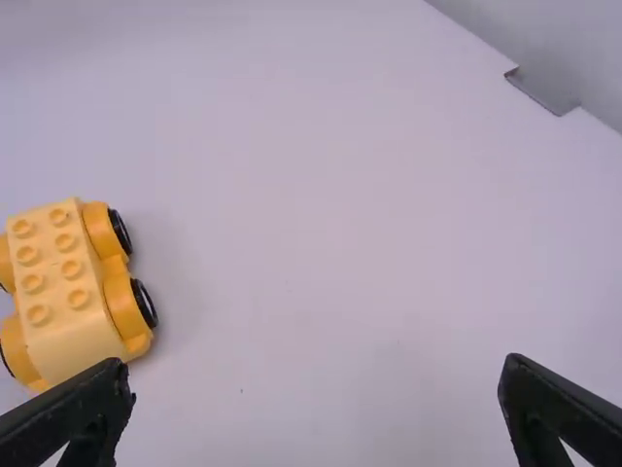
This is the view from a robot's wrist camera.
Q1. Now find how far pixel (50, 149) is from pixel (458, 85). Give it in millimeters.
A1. 327 millimeters

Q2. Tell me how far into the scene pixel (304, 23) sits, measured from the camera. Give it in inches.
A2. 14.4 inches

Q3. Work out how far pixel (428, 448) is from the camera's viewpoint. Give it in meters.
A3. 0.179 meters

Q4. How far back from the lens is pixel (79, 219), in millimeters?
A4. 187 millimeters

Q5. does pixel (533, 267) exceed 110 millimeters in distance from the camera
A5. yes

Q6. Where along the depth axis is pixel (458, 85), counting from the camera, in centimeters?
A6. 33.5 centimeters

